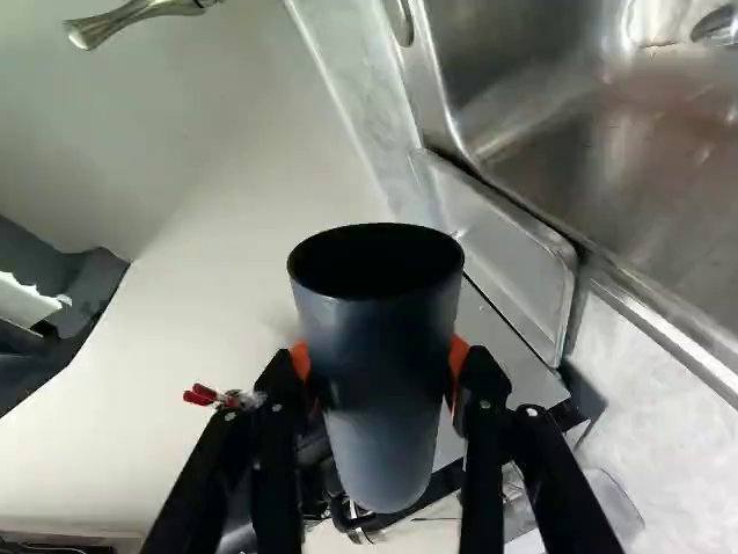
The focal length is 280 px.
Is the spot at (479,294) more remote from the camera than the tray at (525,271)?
Yes.
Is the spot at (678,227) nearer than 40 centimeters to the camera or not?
Yes.
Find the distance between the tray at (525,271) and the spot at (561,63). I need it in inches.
About 9.1 inches.
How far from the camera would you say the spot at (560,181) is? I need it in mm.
About 259 millimeters.
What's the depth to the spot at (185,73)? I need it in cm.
About 35.8 centimeters.
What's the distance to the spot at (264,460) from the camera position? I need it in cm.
About 9.9 centimeters.
